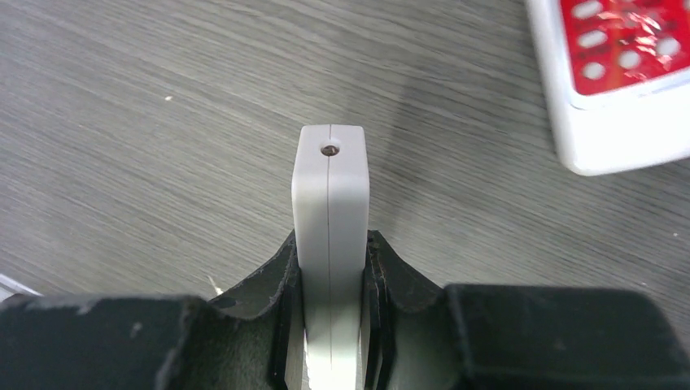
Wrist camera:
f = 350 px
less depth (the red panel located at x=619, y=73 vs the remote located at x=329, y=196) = the remote
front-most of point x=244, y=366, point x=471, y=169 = point x=244, y=366
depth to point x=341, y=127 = 107 millimeters
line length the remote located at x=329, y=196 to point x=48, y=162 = 240 millimeters
